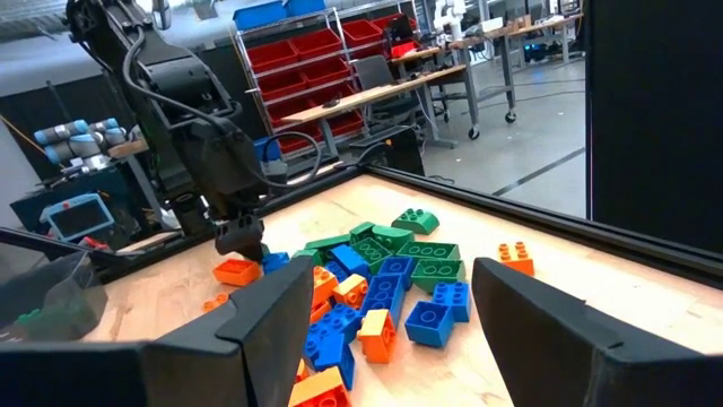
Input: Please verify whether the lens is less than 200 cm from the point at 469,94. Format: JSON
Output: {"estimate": false}
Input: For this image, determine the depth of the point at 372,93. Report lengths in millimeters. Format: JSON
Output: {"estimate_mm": 3497}
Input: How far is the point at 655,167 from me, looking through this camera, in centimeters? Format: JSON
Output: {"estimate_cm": 124.9}
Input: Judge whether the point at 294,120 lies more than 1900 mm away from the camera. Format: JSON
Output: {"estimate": true}
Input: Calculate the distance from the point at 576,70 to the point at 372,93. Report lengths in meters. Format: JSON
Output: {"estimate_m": 3.612}
